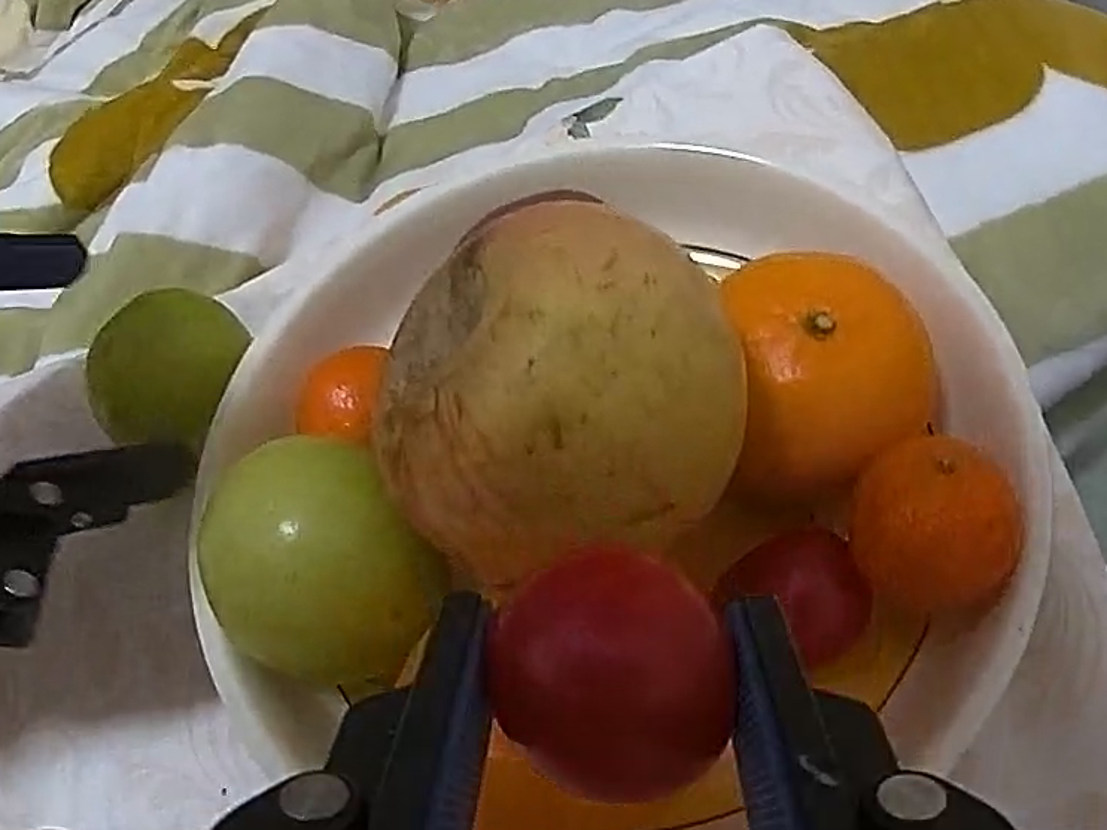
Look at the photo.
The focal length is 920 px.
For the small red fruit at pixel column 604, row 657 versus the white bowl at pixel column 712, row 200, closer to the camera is the small red fruit.
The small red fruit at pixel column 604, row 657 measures 3.2 cm across.
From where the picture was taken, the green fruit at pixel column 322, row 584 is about 17.0 cm away.
